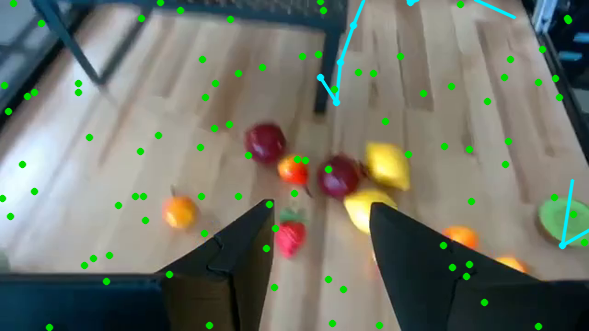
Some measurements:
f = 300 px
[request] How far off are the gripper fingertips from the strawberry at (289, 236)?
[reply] 18.6 centimeters
